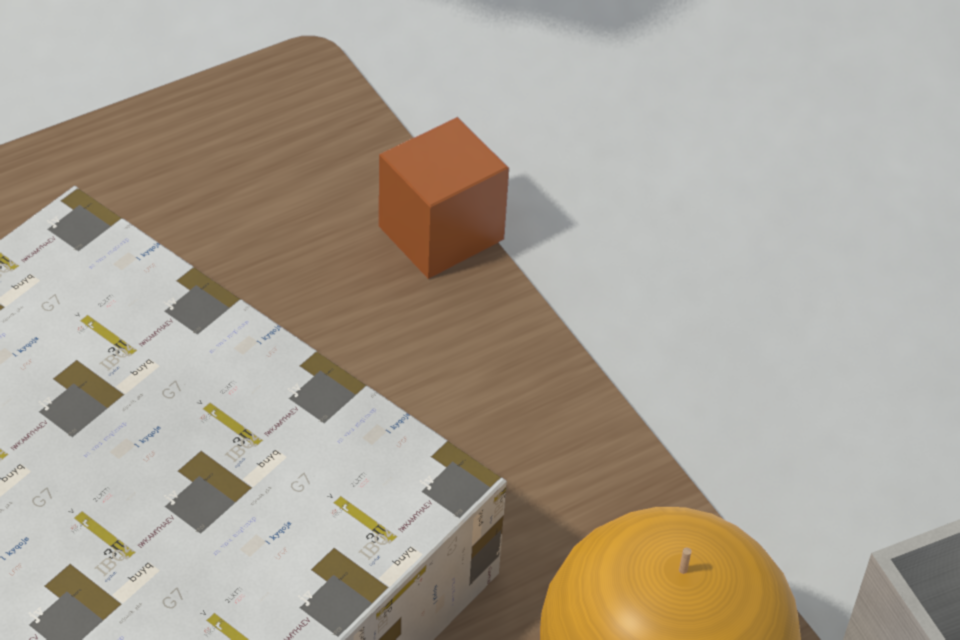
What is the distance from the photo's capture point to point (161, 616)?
0.629 metres

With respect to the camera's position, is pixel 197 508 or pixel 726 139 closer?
pixel 197 508

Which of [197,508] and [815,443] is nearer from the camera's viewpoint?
[197,508]

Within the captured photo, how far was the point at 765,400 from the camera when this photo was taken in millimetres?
767

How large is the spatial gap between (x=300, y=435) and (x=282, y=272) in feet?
0.435

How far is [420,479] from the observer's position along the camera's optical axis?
0.666 meters

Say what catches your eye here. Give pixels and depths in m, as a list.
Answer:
- block (442, 196): 0.767 m

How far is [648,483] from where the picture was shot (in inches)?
29.01

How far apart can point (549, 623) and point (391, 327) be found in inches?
6.88

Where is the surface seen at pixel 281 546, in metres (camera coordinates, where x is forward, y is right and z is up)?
(0.647, -0.062, -0.071)

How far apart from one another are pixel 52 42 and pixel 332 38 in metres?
0.118

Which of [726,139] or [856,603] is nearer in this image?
[856,603]

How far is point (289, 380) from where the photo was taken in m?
0.690

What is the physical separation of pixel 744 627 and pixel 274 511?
151mm

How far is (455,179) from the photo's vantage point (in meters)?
0.773

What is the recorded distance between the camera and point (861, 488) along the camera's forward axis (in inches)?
29.22

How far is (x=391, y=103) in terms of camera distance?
86.1cm

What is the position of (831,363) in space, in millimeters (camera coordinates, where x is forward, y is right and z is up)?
(779, 132, -16)
